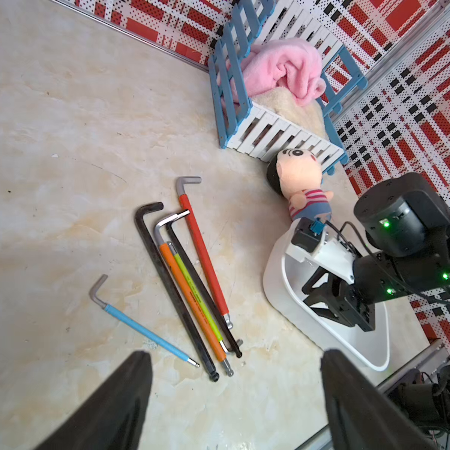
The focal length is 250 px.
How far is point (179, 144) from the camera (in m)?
0.459
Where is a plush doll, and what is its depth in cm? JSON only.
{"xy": [294, 174], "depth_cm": 49.1}
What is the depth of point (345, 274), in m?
0.331
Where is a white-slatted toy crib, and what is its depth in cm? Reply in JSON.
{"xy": [254, 130], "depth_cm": 49.9}
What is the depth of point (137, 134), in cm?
41.2
